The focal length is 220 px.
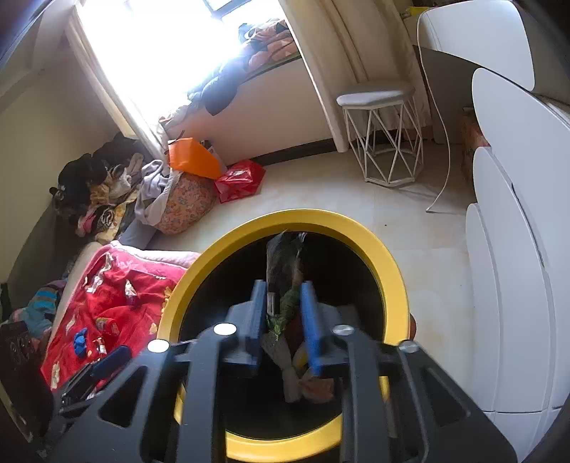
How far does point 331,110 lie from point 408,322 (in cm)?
99.2

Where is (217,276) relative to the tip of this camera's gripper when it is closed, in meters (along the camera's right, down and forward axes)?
(-0.090, 0.022, 0.153)

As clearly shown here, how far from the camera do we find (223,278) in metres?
0.286

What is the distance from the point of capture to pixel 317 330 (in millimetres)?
78

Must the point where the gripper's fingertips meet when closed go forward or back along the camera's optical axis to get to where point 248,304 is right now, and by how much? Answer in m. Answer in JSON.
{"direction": "back", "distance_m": 0.030}

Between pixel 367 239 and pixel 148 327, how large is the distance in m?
0.315

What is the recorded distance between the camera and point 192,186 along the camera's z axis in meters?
1.414

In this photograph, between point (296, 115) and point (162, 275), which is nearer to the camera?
point (162, 275)

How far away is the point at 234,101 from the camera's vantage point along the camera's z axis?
3.968 ft

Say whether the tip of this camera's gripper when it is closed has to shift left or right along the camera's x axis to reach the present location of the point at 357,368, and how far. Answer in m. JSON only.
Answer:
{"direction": "right", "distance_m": 0.022}

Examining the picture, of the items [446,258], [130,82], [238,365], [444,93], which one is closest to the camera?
[238,365]

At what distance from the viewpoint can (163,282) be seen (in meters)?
0.308

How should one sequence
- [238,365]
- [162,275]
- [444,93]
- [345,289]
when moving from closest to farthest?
[238,365] → [345,289] → [162,275] → [444,93]

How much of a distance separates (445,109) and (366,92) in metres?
0.499

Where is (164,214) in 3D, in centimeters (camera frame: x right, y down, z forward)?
(-83.1, -13.2, 135.7)

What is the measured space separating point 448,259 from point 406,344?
73.4 cm

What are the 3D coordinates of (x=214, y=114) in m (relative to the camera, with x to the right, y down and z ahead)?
(-0.481, -0.833, 1.316)

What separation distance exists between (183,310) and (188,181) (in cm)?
133.8

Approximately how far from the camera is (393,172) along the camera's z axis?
0.929 metres

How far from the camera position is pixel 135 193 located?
59.15 inches

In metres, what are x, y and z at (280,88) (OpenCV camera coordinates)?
(-0.021, -0.845, 1.073)

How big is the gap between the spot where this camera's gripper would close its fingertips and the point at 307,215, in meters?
0.134

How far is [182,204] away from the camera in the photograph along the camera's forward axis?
1.388m

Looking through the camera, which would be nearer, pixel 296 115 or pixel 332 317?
pixel 332 317

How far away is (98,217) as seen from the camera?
1.301 metres

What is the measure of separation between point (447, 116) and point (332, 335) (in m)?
1.250

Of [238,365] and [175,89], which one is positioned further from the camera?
[175,89]
